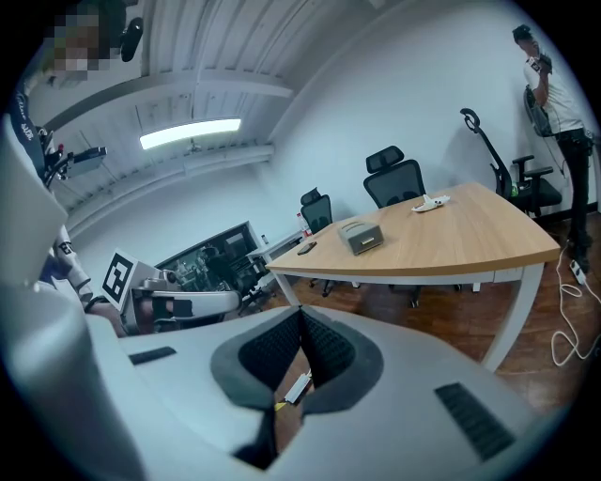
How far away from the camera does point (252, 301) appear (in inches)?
84.31

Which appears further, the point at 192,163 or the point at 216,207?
the point at 216,207

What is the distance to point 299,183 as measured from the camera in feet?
8.225

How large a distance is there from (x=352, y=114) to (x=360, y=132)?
26.5 cm

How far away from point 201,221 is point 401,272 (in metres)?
2.940

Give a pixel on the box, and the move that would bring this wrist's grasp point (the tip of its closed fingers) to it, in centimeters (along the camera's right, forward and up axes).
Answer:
[362,238], offset (21.2, 34.6, 5.3)

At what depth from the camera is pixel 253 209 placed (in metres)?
2.904

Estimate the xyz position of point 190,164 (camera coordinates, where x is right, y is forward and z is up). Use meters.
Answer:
(-1.703, 1.717, 1.129)

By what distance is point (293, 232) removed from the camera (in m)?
2.650

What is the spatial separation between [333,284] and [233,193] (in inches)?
100.20

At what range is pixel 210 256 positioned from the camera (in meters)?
1.725

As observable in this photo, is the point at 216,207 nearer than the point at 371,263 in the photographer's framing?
No

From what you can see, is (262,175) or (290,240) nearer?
(290,240)

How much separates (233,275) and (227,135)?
255.6 centimetres

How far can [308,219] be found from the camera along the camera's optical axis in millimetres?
2044

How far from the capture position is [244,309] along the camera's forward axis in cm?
207.9

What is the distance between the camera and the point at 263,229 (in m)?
2.983

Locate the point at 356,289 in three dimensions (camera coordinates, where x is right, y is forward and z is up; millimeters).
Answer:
(595, 1412, -553)
